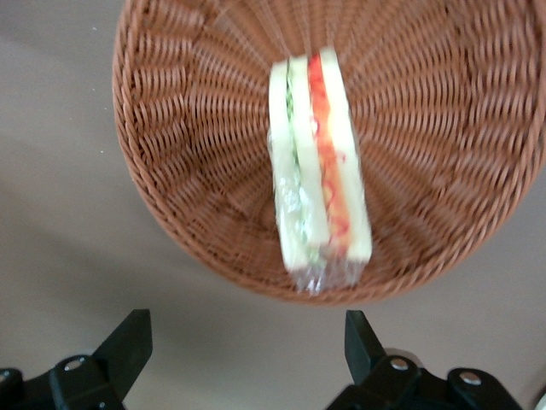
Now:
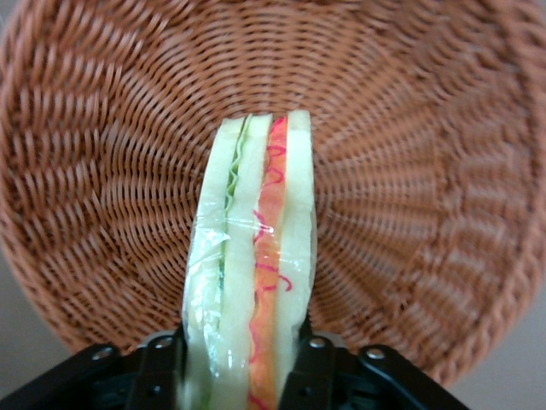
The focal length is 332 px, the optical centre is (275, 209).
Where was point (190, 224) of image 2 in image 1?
[265, 150]
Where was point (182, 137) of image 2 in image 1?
[248, 83]
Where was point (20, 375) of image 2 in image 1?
[157, 300]
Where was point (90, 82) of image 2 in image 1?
[173, 58]
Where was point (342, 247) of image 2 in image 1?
[388, 146]
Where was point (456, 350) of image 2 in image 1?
[496, 203]
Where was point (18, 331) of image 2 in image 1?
[149, 267]
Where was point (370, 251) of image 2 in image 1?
[412, 145]
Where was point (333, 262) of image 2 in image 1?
[384, 161]
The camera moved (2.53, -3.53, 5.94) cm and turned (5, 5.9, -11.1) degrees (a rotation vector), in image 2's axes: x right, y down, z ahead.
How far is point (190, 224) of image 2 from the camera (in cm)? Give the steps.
Same point in image 1: (265, 150)
Lens distortion: small
Without the rotation = (265, 150) rotated by (-5, -5.9, 11.1) degrees = (240, 175)
Disparity in x = 240 - 190 = 50 px
Pixels from centre = 240 - 275 = -35 px
Depth = (focal length × move right - pixels from centre × move ahead) / disparity = (332 × 2.53 - (-35) × 5.94) / 50 = (839.96 - (-207.9)) / 50 = 1047.86 / 50 = 21.0 cm
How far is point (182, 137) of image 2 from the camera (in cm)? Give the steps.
Same point in image 1: (248, 83)
Lens distortion: small
Without the rotation = (248, 83) rotated by (-5, -5.9, 11.1) degrees = (236, 108)
Disparity in x = 236 - 182 = 54 px
Pixels from centre = 236 - 275 = -39 px
Depth = (focal length × move right - pixels from centre × move ahead) / disparity = (332 × 2.53 - (-39) × 5.94) / 54 = (839.96 - (-231.66)) / 54 = 1071.62 / 54 = 19.8 cm
